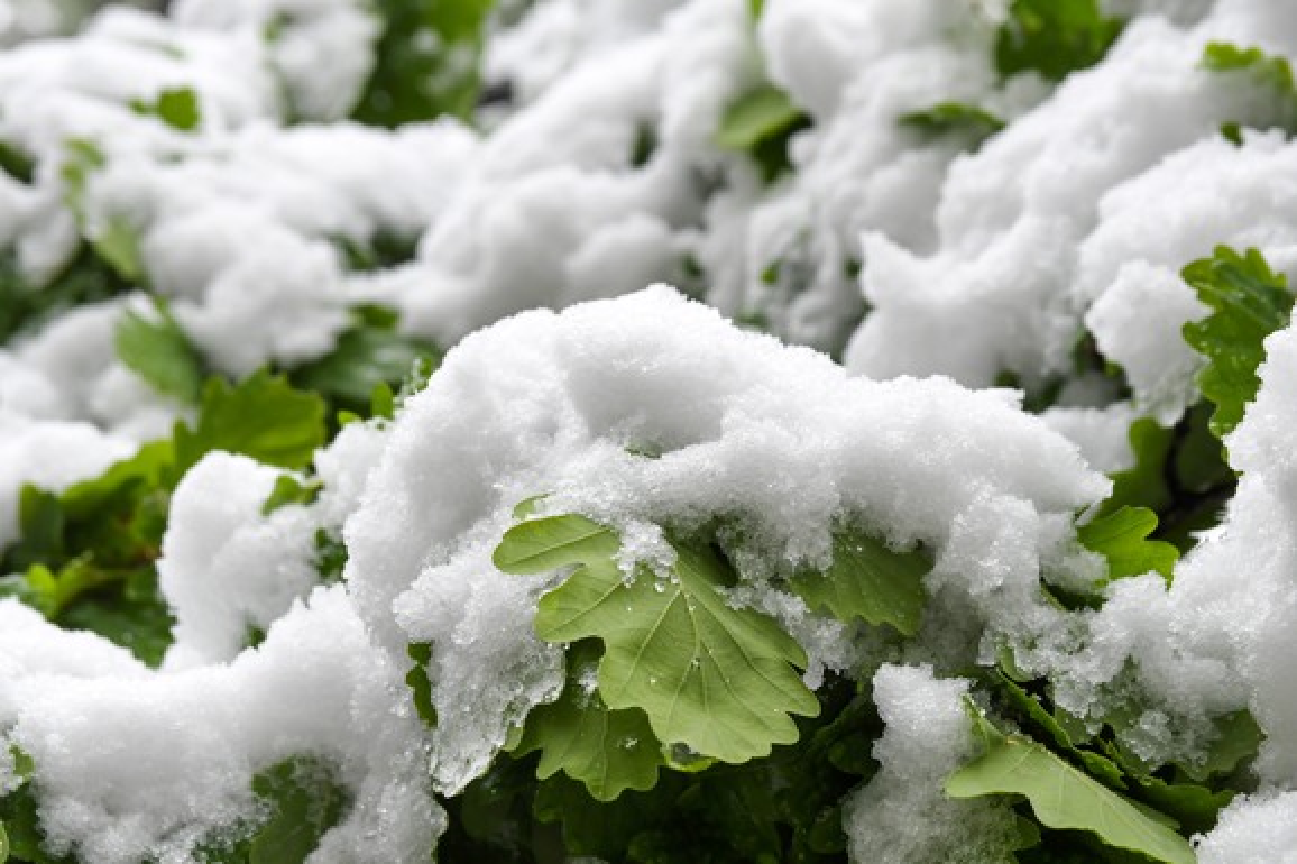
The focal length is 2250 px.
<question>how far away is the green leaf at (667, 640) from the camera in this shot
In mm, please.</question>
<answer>Around 581 mm</answer>
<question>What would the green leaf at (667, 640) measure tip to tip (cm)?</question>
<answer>Around 9 cm</answer>
